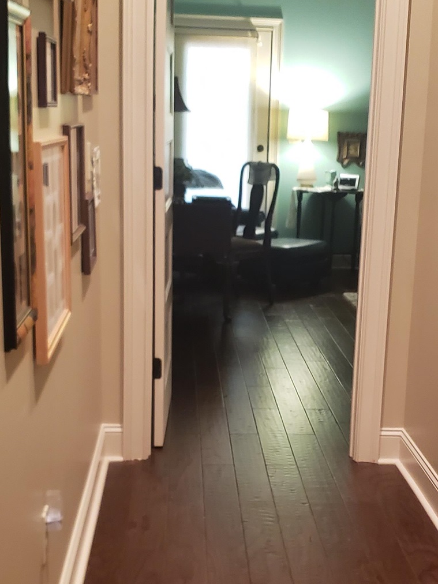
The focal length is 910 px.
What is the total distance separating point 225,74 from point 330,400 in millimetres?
3821

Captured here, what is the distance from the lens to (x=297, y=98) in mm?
7372

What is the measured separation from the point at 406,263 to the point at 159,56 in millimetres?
1146

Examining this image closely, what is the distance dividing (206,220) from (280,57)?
2144mm

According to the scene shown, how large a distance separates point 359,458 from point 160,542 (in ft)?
3.35

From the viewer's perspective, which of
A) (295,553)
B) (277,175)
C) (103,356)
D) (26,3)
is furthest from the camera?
(277,175)

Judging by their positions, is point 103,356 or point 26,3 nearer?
point 26,3

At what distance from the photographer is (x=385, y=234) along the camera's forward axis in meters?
3.32

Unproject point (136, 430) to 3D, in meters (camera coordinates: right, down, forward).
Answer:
(-0.31, 0.52, 3.41)

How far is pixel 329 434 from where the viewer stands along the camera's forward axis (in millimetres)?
3741

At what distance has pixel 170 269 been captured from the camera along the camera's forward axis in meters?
3.83

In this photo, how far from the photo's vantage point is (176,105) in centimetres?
582

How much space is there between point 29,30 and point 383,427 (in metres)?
2.30

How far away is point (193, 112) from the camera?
734cm

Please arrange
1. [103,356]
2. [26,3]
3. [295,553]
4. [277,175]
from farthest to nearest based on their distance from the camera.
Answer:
[277,175] > [103,356] > [295,553] > [26,3]

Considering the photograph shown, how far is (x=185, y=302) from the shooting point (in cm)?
623

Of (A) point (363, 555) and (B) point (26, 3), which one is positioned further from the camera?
(A) point (363, 555)

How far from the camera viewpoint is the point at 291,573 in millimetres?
2621

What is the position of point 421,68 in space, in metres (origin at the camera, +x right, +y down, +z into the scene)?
(0.71, -0.78, 3.24)

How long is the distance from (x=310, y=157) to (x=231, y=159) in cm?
65

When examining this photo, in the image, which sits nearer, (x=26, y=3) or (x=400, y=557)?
(x=26, y=3)

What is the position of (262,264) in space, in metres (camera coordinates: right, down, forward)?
(0.32, -0.19, 6.60)

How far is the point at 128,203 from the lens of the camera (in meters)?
3.23
